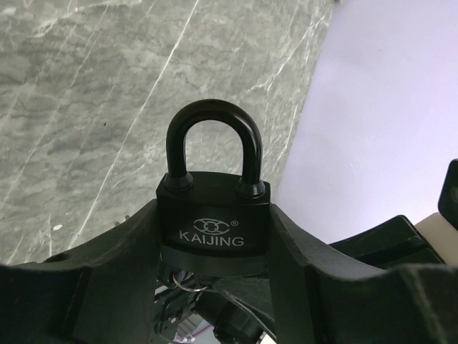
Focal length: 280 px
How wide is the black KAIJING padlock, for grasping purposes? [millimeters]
52
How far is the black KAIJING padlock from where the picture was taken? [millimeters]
125
